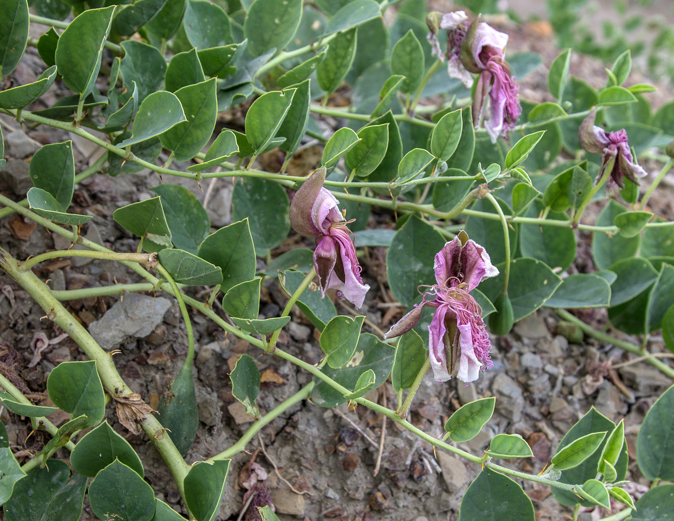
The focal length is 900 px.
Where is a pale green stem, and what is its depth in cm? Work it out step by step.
Location: (84, 254)
Edge pixels: (19, 263), (151, 254)
Apparent size = sqrt((151 - 19)^2 + (263 - 254)^2) = 132 px
Real size: about 4.7 cm
Distance from the camera = focal length * real size / apparent size = 900 * 4.7 / 132 = 32.0 cm
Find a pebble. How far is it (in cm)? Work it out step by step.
Location: (129, 319)
Edge pixels: (94, 337), (169, 300)
Apparent size = sqrt((169 - 94)^2 + (337 - 300)^2) = 84 px
Real size: about 3.3 cm
Distance from the camera = focal length * real size / apparent size = 900 * 3.3 / 84 = 35.4 cm
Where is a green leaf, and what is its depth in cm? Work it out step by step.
Location: (589, 462)
Edge pixels: (569, 505), (601, 414)
Apparent size = sqrt((601 - 569)^2 + (505 - 414)^2) = 96 px
Real size: about 3.8 cm
Distance from the camera = focal length * real size / apparent size = 900 * 3.8 / 96 = 35.6 cm
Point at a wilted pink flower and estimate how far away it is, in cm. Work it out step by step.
Location: (456, 313)
Edge pixels: (449, 379), (461, 231)
Apparent size = sqrt((461 - 449)^2 + (379 - 231)^2) = 148 px
Real size: about 5.0 cm
Distance from the camera = focal length * real size / apparent size = 900 * 5.0 / 148 = 30.4 cm
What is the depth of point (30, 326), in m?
0.353
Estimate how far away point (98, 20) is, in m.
0.316
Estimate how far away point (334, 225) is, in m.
0.304
